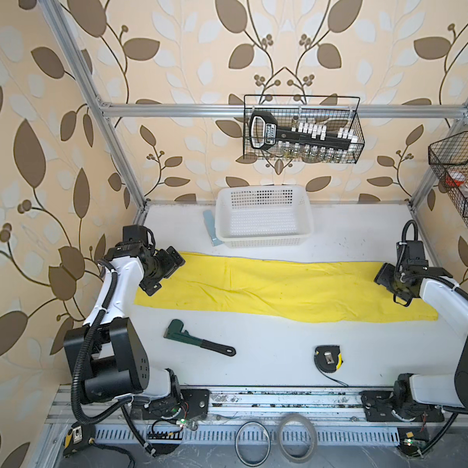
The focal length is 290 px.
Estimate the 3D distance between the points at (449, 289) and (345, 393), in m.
0.420
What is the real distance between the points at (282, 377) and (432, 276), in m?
0.469
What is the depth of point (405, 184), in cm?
119.2
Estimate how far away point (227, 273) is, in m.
0.999
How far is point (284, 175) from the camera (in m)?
1.162
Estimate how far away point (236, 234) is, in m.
1.122
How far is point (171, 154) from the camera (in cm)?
108.8
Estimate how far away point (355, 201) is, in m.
1.265
